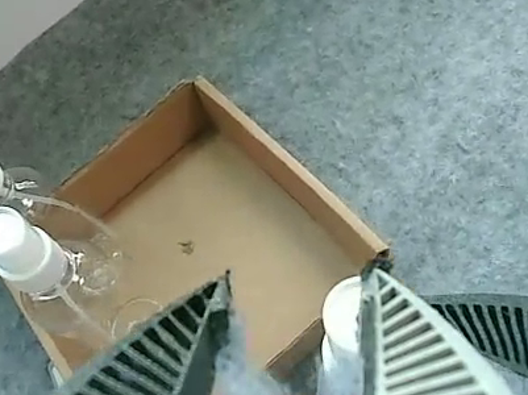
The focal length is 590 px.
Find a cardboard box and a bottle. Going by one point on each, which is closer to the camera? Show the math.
Cardboard box: at (200, 196), depth ≈ 35.5 cm
Bottle: at (63, 281), depth ≈ 23.4 cm
Comparison: 23.4 < 35.5
Closer to the camera: bottle
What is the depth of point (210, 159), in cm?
36.3
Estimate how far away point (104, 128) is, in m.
0.398
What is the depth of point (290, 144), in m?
0.355
